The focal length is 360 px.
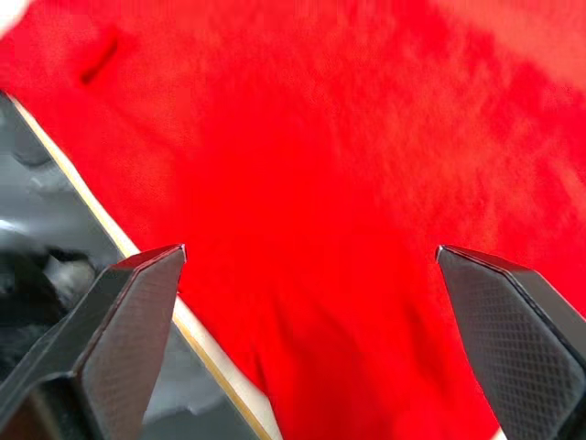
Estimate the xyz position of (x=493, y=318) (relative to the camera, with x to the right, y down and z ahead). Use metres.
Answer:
(0.042, 0.022, 0.075)

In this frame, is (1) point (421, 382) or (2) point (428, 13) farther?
(2) point (428, 13)

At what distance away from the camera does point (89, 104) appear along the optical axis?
9.45 inches

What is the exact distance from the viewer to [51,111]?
244 millimetres

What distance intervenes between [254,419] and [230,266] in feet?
0.22

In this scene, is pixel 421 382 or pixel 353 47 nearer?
pixel 421 382

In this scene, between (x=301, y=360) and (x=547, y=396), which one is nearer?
(x=547, y=396)

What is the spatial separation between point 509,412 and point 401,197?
0.339ft

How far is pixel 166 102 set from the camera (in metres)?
0.23

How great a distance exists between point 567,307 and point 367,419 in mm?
92

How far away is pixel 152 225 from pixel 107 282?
0.12m

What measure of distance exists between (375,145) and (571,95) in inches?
3.46

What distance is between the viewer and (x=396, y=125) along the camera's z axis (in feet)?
0.58

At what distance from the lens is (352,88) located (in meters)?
0.19

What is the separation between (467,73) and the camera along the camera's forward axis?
177mm

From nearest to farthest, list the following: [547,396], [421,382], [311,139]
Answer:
[547,396]
[421,382]
[311,139]

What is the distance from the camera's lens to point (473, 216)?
153mm

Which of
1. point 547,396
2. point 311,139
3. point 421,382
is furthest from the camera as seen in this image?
point 311,139

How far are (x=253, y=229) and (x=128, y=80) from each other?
0.15 m

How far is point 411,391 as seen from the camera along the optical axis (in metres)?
0.13

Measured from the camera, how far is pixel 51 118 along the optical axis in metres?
0.24

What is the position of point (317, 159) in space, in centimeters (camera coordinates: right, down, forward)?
(1.2, -2.8, 18.3)

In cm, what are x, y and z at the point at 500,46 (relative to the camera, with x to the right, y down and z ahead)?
(10.2, -8.4, 17.7)
